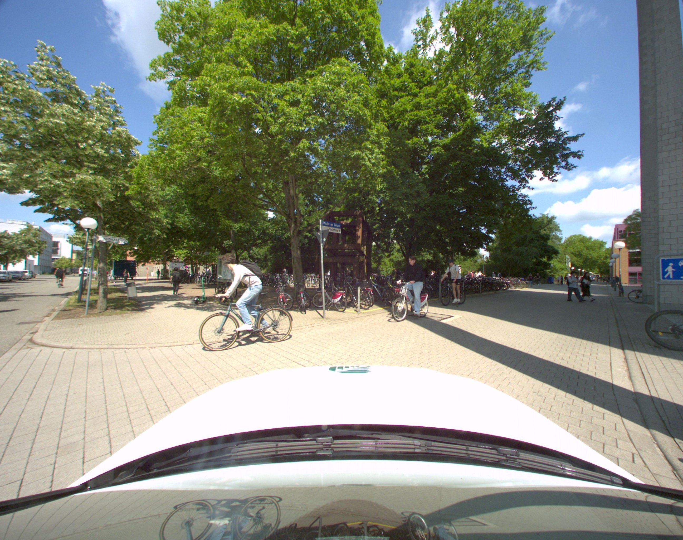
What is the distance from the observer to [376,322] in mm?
7045

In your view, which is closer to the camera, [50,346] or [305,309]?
[50,346]

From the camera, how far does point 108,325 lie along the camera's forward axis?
6.85 metres

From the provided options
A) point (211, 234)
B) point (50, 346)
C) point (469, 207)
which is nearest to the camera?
point (50, 346)

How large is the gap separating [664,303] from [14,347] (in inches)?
709

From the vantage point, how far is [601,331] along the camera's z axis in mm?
6205

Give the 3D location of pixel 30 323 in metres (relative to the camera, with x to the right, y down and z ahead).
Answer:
(-9.11, 1.58, 7.37)

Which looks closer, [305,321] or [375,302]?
[305,321]

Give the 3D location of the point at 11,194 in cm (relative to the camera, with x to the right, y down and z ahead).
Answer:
(-1826, -400, 1395)

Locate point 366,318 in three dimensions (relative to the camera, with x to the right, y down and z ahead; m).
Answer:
(0.58, 1.43, 7.42)

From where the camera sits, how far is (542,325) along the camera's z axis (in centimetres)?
685

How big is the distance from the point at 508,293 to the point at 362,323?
16.6m

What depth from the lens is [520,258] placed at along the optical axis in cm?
3969

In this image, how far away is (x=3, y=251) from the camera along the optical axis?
33655mm

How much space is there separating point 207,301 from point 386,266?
28.4 m

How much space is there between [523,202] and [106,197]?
857 inches

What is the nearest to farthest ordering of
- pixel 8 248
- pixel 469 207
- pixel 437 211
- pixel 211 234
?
pixel 437 211 → pixel 469 207 → pixel 211 234 → pixel 8 248

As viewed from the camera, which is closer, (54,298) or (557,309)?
(557,309)

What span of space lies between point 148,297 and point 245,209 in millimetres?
6940

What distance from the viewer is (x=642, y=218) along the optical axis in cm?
1279

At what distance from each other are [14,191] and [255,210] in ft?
36.0

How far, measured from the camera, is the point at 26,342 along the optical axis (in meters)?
5.40

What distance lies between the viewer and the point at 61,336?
566 cm
